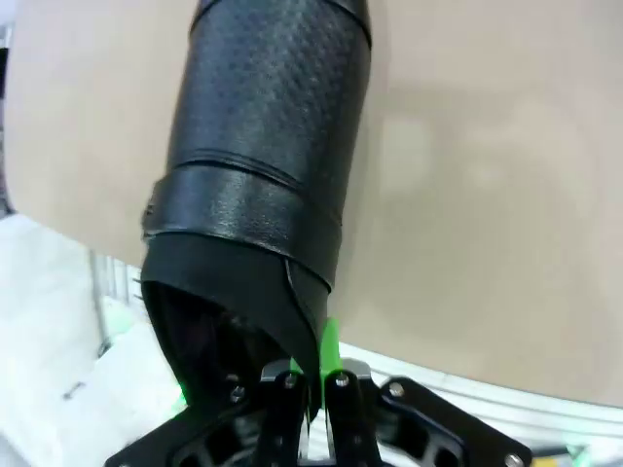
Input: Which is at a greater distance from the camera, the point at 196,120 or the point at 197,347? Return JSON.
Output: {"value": "point at 197,347"}
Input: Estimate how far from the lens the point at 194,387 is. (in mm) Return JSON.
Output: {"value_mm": 126}
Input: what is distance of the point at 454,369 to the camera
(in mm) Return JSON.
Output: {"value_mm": 238}
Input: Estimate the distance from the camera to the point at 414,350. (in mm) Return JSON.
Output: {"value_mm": 243}
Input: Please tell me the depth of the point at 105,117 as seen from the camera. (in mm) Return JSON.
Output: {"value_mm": 259}
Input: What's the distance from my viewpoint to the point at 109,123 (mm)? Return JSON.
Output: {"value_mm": 260}
